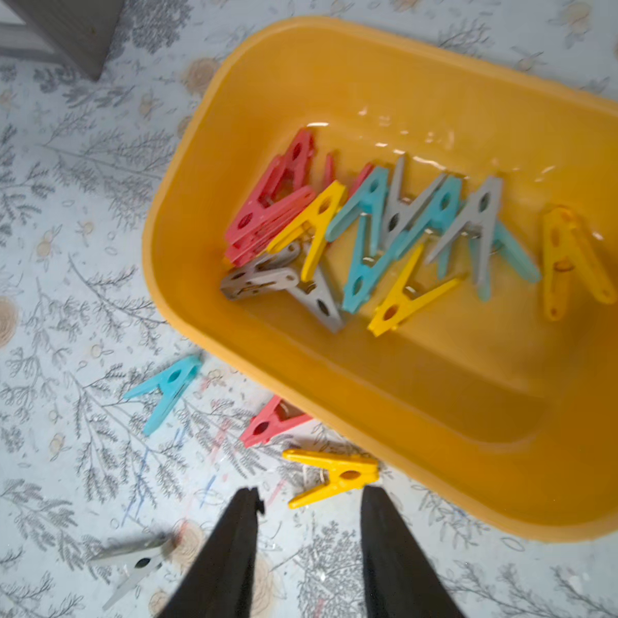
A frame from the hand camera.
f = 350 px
Moving straight along its axis, the tool tip reaches the level of the yellow pin located at (332, 473) after three inches.
The lateral correction needed for the yellow pin located at (332, 473) is to the right.
